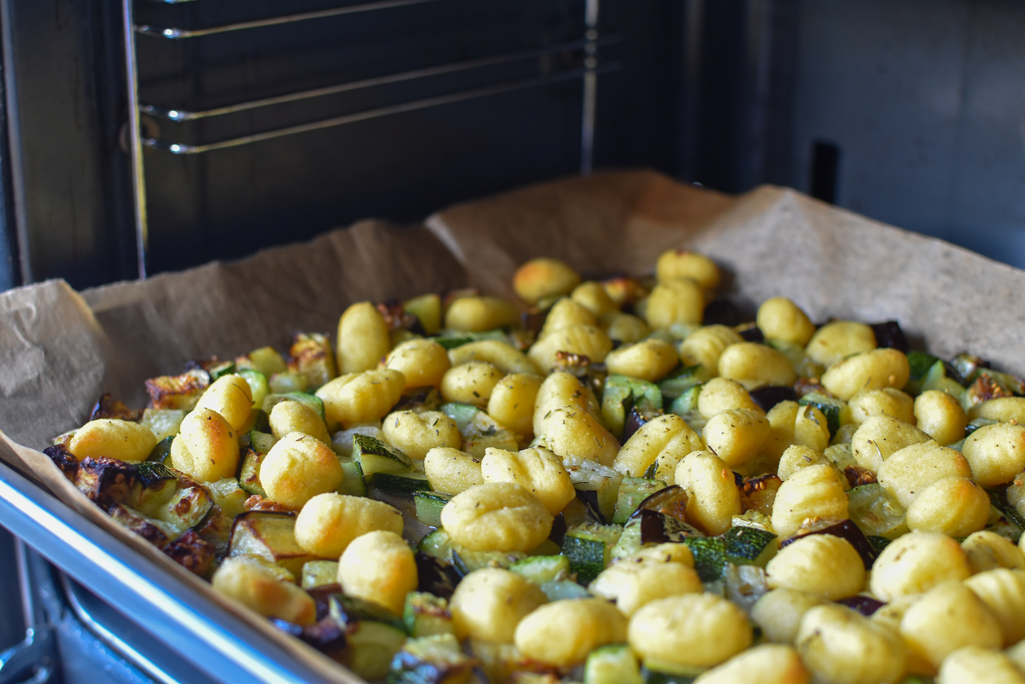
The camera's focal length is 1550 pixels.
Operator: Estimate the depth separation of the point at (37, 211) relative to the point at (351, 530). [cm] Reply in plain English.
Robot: Estimated 10.3 cm.
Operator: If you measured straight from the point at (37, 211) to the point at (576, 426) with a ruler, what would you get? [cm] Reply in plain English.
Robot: Estimated: 19.4 cm.
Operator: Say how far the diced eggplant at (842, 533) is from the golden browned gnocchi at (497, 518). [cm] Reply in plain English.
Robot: I get 8.9 cm.
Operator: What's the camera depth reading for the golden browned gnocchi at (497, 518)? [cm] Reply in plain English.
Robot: That's 39.7 cm.
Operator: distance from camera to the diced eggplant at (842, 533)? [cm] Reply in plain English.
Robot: That's 40.1 cm.
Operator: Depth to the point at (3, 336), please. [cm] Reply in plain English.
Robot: That's 48.4 cm.
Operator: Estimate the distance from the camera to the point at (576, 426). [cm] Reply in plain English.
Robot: It's about 44.8 cm away.
